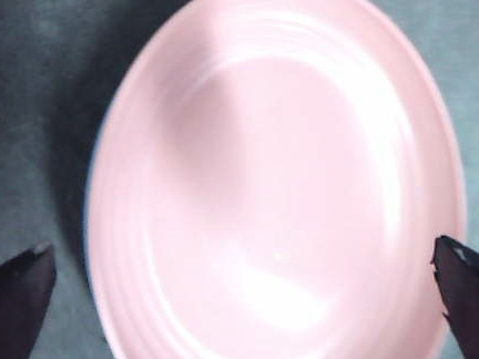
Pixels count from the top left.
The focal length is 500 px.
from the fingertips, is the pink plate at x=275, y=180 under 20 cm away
Yes.

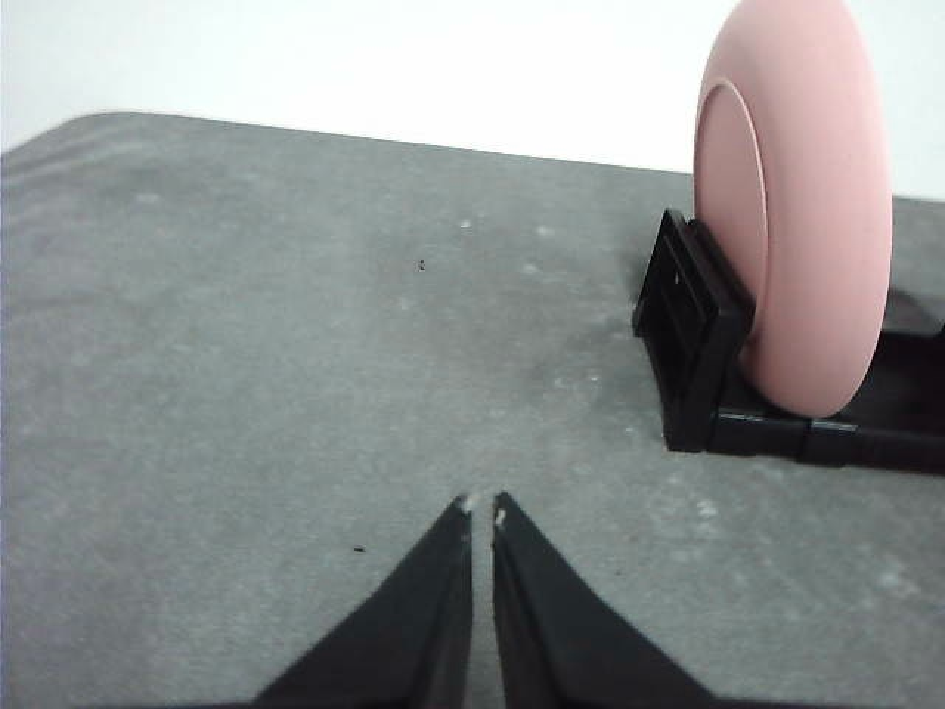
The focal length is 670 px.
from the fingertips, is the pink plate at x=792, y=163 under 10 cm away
No.

